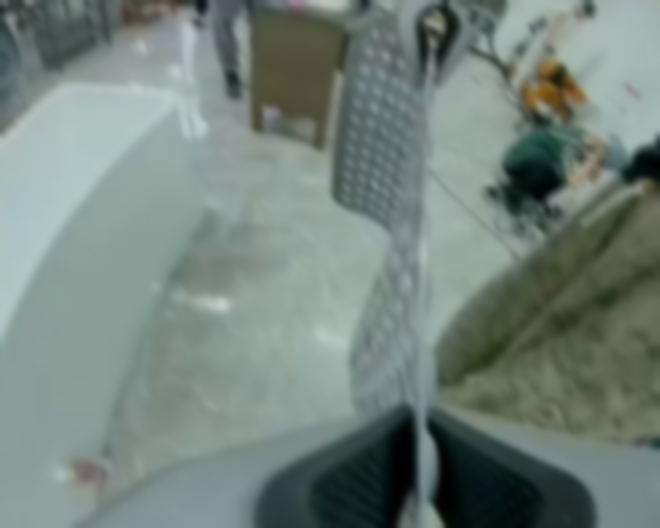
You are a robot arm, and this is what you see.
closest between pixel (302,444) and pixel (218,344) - pixel (302,444)
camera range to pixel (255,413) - 91.1 cm
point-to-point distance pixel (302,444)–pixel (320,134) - 164.9 cm
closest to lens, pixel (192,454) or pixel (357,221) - pixel (192,454)
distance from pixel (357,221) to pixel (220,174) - 75.4 cm
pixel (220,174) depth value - 143.4 cm
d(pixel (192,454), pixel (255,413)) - 25.7 cm
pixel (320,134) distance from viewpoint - 152.4 cm
